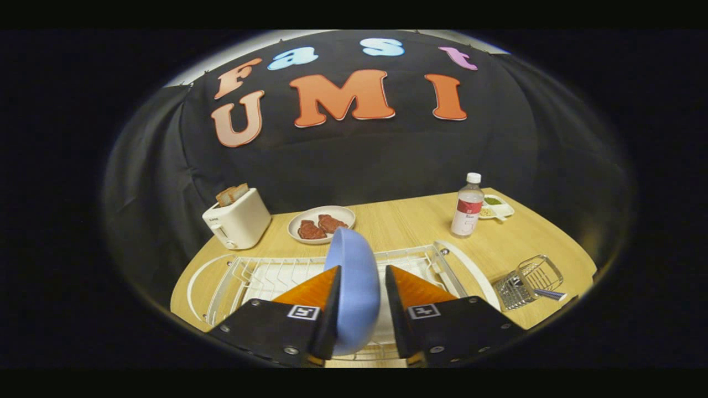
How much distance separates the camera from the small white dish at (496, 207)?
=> 44.8 cm
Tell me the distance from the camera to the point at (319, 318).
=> 6.9 cm
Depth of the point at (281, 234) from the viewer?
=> 50.1 cm
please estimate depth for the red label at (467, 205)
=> 34.1 cm
